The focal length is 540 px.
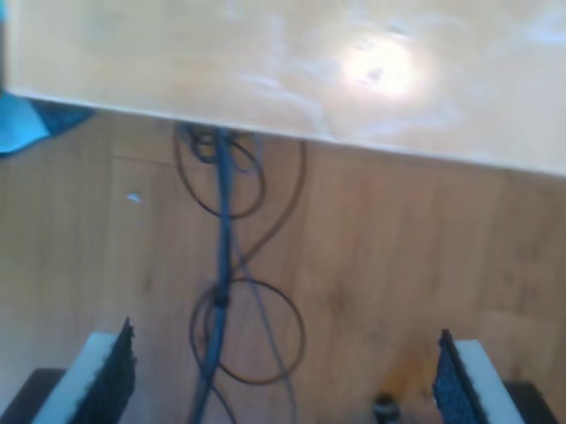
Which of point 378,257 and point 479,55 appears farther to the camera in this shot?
point 378,257

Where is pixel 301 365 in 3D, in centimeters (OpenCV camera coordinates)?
(1.5, 19.9, 69.3)

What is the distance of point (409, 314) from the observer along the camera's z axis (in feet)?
2.247

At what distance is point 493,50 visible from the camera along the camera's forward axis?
316 millimetres

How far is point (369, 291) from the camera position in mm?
674

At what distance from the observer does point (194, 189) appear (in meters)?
0.626

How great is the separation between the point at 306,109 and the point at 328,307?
407 millimetres

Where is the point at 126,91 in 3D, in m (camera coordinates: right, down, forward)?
(-0.092, -0.067, 0.306)

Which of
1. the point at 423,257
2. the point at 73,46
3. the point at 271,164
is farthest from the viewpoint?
the point at 423,257

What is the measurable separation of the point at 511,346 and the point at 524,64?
48.2 centimetres

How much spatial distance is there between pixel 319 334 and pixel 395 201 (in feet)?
0.640

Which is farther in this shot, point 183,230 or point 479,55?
point 183,230

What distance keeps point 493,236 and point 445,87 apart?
387 mm

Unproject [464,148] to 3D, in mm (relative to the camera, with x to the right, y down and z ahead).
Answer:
(107, -37, 331)

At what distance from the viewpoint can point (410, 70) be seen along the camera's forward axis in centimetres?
31.4

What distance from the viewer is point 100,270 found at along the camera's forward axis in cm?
64.8

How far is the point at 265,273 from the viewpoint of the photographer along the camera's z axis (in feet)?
2.172

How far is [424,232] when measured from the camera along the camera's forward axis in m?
0.654

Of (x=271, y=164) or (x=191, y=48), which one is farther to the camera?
(x=271, y=164)

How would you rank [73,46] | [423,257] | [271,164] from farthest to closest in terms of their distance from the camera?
[423,257]
[271,164]
[73,46]

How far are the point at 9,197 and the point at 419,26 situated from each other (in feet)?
1.683

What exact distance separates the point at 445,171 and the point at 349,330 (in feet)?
0.760

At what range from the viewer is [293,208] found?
0.640 metres
